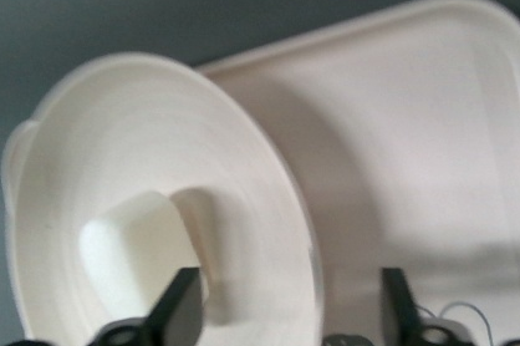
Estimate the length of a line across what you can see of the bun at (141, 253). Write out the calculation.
True span: about 4.8 cm
Edge pixels: (90, 282), (185, 229)
Apparent span = sqrt((185 - 90)^2 + (282 - 229)^2) = 109 px
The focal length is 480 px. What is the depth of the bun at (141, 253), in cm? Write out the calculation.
Depth = focal length * true span / apparent span = 480 * 4.8 / 109 = 21.1 cm
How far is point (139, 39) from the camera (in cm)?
26.8
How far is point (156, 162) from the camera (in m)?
0.259
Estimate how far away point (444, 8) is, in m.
0.201
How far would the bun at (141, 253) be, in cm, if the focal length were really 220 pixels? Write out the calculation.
Depth = focal length * true span / apparent span = 220 * 4.8 / 109 = 9.7 cm
